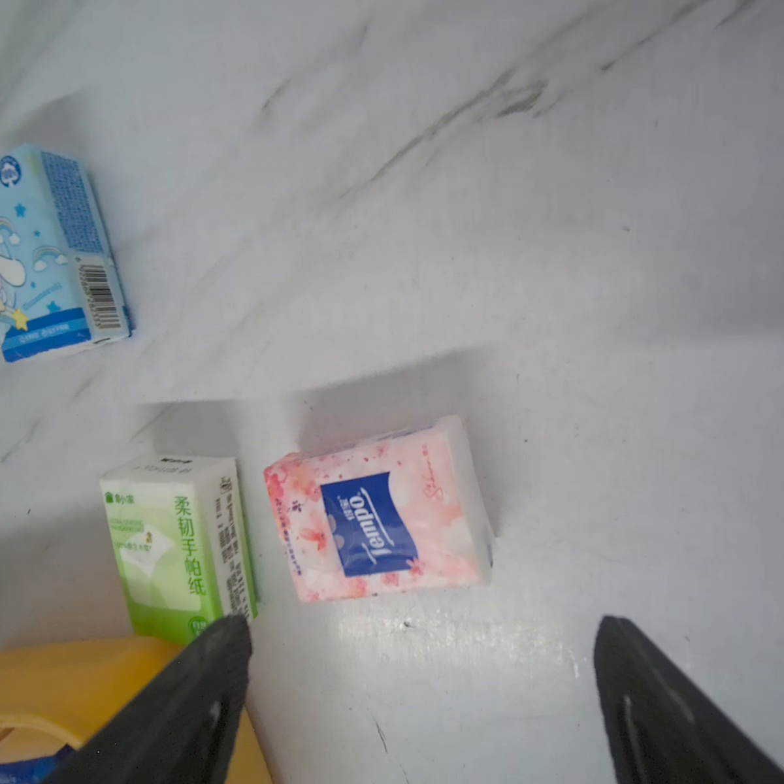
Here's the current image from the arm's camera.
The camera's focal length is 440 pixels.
### Which is positioned closer to the gripper's fingertips, the yellow storage box at <16, 685> or the green packet at <181, 542>?
the green packet

### Image-space vertical direction of the green packet at <181, 542> relative to the light-blue packet at <38, 255>: up or down?
down

### If the light-blue packet at <38, 255> were picked up and set down at the green packet at <181, 542>, which way would it have moved across the image: left or right?
right

